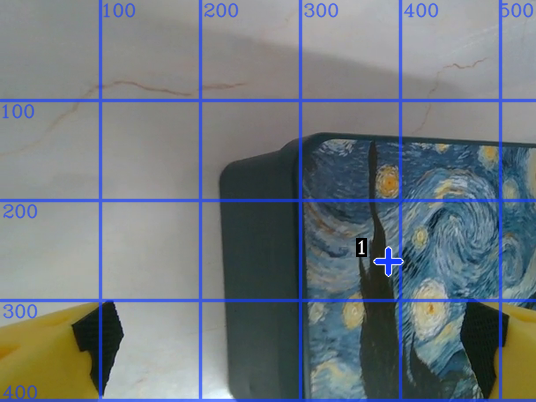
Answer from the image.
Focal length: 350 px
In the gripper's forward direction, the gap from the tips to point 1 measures 3.3cm.
